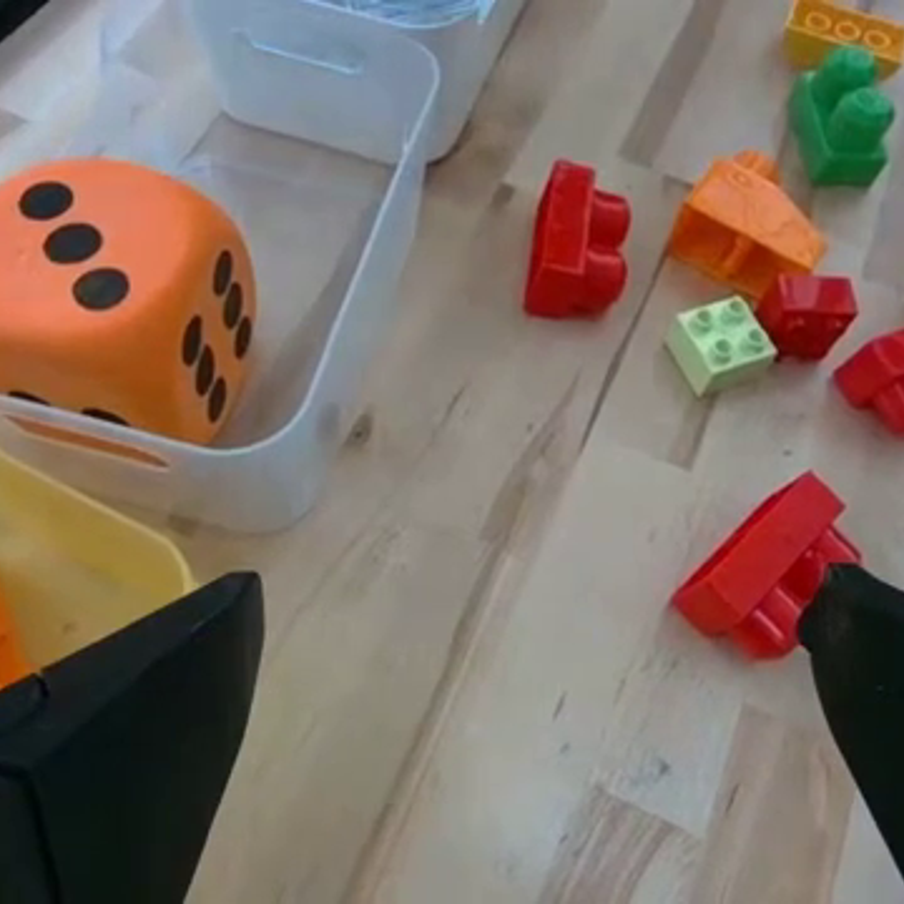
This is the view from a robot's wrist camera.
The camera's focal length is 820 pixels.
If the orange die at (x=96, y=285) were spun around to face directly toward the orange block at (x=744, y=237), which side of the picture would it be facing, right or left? Right
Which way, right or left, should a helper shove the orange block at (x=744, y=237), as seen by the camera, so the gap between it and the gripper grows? Right
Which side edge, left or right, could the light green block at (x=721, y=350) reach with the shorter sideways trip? Right
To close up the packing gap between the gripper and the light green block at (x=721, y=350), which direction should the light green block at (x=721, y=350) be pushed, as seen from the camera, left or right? Left
